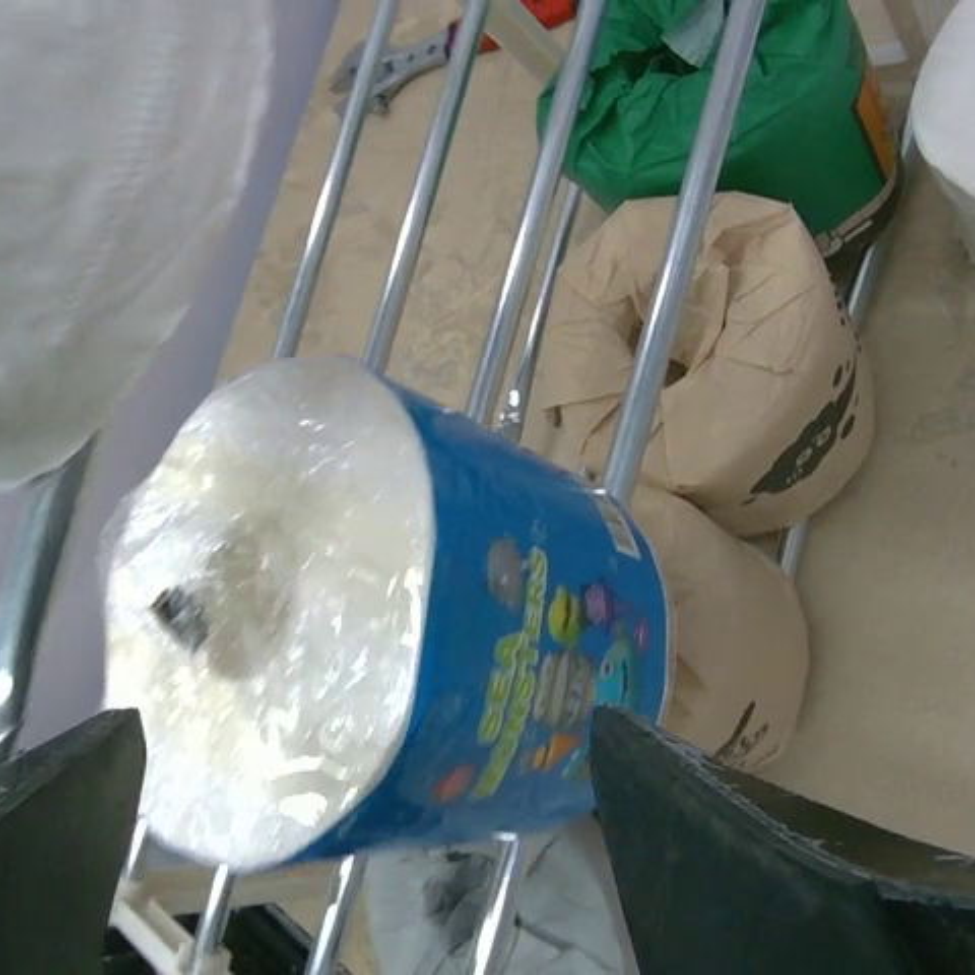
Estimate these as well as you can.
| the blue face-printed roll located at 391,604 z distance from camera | 165 millimetres |
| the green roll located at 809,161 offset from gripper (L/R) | right 167 millimetres |
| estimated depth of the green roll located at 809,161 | 323 millimetres |
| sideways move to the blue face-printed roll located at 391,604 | right 6 millimetres |
